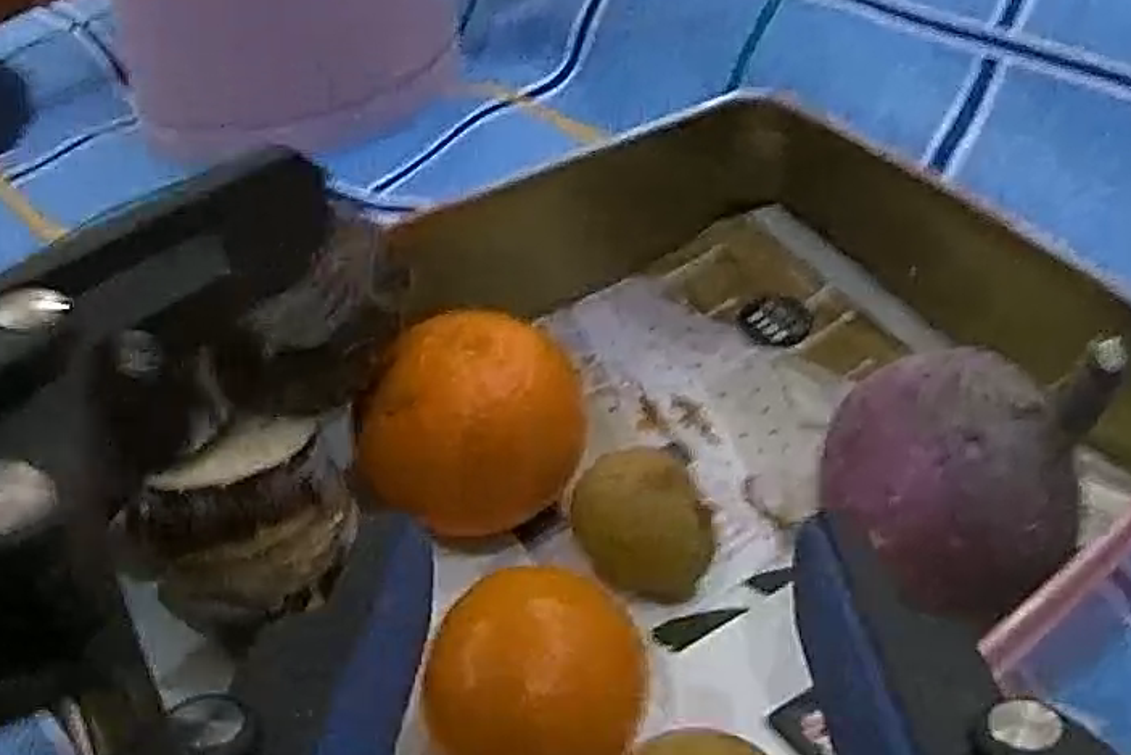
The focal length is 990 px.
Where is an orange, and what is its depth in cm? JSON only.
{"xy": [475, 417], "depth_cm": 18.4}
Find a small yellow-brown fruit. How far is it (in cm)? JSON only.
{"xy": [636, 511], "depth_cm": 17.9}
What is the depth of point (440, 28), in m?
0.37
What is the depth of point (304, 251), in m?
0.12
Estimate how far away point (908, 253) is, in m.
0.23
